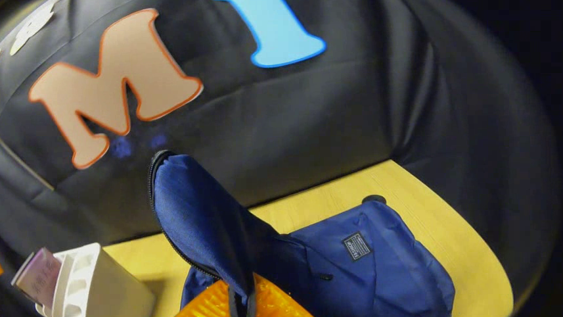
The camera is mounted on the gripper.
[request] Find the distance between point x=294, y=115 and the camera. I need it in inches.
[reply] 17.6 inches
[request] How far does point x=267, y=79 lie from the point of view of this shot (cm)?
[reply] 39.9 centimeters
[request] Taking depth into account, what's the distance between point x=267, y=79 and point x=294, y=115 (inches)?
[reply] 4.1 inches
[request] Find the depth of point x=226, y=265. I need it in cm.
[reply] 9.6 centimeters
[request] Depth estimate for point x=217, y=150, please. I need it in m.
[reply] 0.450 meters
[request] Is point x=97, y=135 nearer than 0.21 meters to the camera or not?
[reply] No
